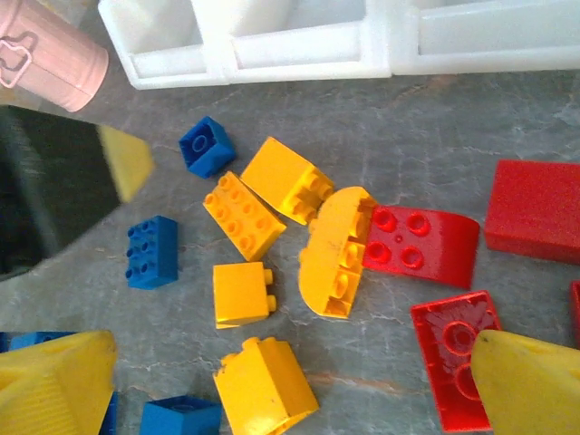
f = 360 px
<question>how wide the blue brick at pixel [206, 147] is in centimeters? Reply in plain English.</question>
<answer>Looks like 3.7 cm.</answer>
<question>Please compare the pink cup at pixel [49, 58] and the blue brick at pixel [206, 147] and say which is nearer to the camera. Reply in plain English.</question>
<answer>The closer one is the blue brick.</answer>
